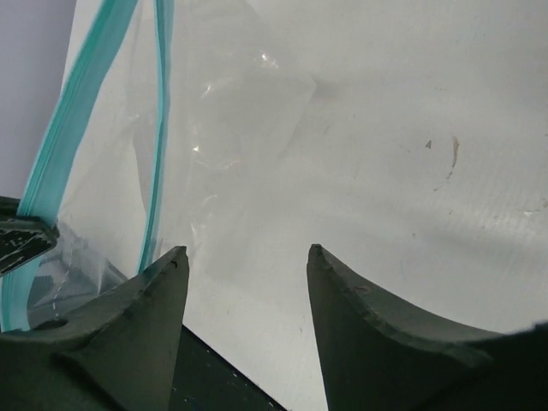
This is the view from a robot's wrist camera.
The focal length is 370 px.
Compared with the point at (455, 161), is the point at (63, 276) closer to the camera? Answer yes or no.
no

Compared with the point at (408, 38), is the point at (10, 191) closer to the camera? Answer yes or no.
no

Compared with the point at (105, 279), is the point at (303, 98) closer to the camera? Answer yes or no.
yes

Quick check: how far is the point at (303, 98) from the point at (408, 38)? (Unit: m) Reply in plain English.
The estimated distance from the point at (408, 38) to the point at (303, 98) is 0.088 m.

Camera-to-point at (372, 168) range? (Unit: m) Reply in plain English.
Measured from the camera, the point at (372, 168) is 0.270 m away.

